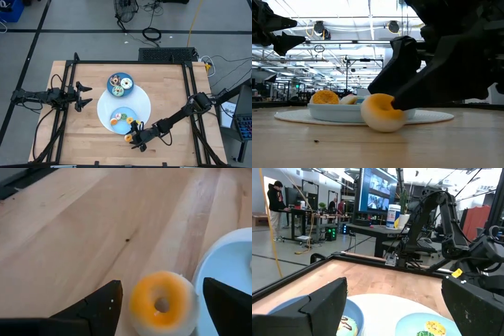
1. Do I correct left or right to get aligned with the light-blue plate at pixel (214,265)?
right
